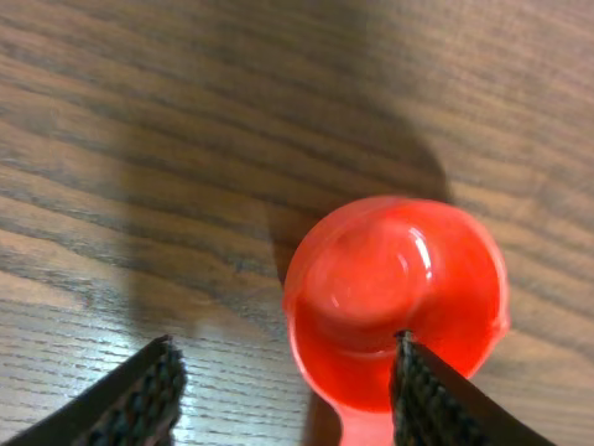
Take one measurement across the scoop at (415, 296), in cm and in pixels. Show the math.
True span ≈ 6.6 cm
Opposite edges: (297, 363), (498, 251)
Span in the image = √((498 − 297)² + (363 − 251)²) = 230 px
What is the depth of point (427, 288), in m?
0.14
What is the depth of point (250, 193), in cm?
13.6
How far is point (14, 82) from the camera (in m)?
0.12
